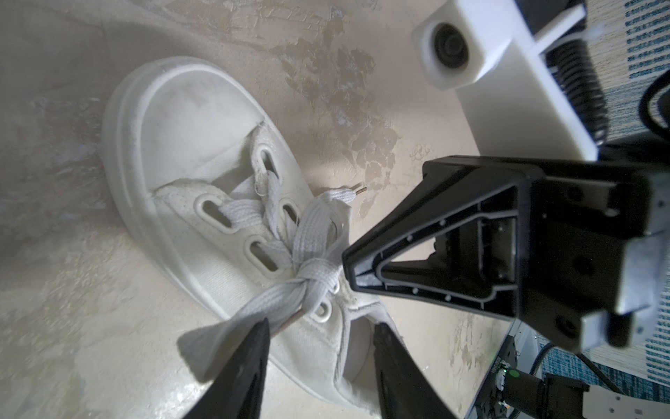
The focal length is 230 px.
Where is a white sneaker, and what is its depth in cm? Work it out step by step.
Pixel: (199, 159)
Edges: (173, 57), (323, 399)
Size in pixels = sqrt((323 - 173)^2 + (399 - 57)^2) = 373 px
Actual size: about 18.9 cm
Distance from the camera = focal length * actual size / size in pixels = 230 * 18.9 / 373 = 11.7 cm
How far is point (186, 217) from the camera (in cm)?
11.4
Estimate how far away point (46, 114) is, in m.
0.118
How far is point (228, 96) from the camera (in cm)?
12.3
